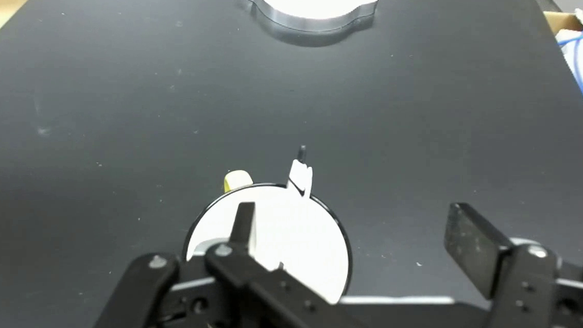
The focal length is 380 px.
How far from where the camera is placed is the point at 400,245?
32.1 cm

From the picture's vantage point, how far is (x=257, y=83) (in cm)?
42.2

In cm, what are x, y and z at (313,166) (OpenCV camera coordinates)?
(2.1, 0.3, 36.1)

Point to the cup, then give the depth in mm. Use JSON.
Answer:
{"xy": [303, 233], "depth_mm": 221}

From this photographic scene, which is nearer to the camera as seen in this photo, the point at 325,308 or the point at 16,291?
the point at 325,308

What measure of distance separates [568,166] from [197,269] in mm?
422

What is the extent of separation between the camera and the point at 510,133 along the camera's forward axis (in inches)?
16.33

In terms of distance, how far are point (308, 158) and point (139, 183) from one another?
0.512 feet

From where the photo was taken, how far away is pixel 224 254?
0.370 feet

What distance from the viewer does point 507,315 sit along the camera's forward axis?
0.081 meters

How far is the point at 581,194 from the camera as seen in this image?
37.4 centimetres

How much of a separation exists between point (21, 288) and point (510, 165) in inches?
17.43

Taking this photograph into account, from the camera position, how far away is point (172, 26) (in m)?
0.470

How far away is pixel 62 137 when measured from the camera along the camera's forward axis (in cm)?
35.2

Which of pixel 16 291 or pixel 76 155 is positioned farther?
pixel 76 155

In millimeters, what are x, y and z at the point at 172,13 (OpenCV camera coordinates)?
(-153, -194, 487)

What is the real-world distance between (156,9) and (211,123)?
213 mm

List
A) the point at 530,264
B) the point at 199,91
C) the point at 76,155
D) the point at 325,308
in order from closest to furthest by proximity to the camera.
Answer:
the point at 325,308
the point at 530,264
the point at 76,155
the point at 199,91

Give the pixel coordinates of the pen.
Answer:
[299, 175]
